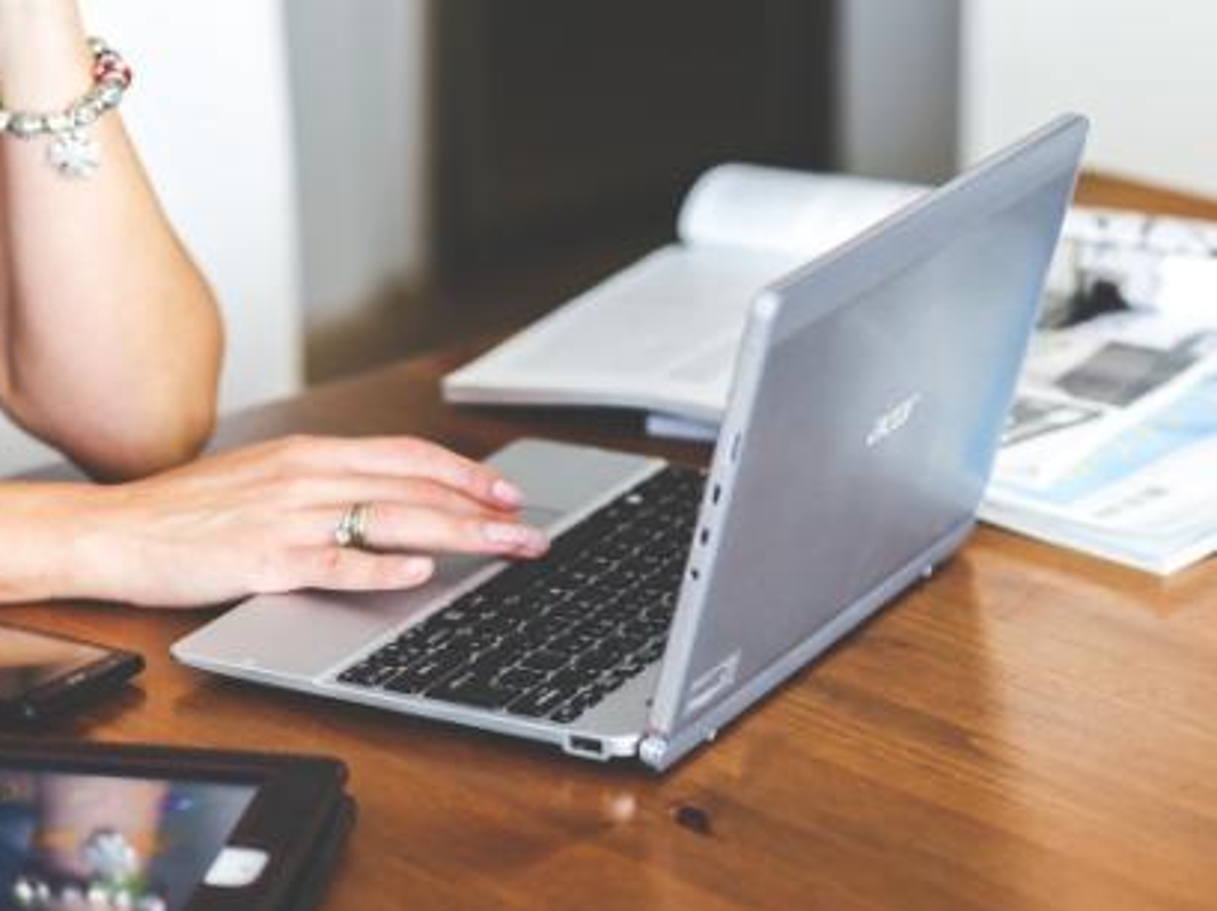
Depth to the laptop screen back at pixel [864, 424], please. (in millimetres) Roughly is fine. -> 1056 millimeters
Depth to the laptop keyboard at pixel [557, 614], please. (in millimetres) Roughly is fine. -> 1122 millimeters
